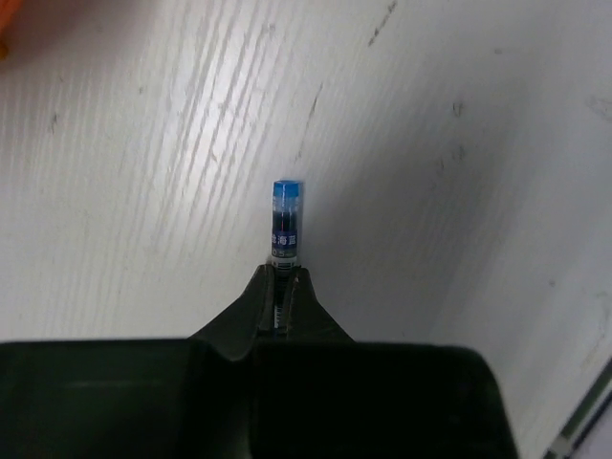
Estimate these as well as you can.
> the depth at the spot at (466,142), in cm? Answer in JSON.
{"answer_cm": 13.6}
> I need to know which is nearer the camera, the spot at (450,265) or the spot at (301,279). Answer in JSON.
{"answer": "spot at (301,279)"}
> From this vantage point, how far off is the spot at (521,273), in cm? Answer in JSON.
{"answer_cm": 14.9}
> quick q: the spot at (326,145) under 21 cm from the cam? Answer in JSON.
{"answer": true}
> Report the depth value at the spot at (343,248). Use cm. Answer in JSON.
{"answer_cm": 14.9}
> Checking: how far is the spot at (450,265) from the spot at (343,248), in cm? Answer in JSON.
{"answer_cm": 4.3}
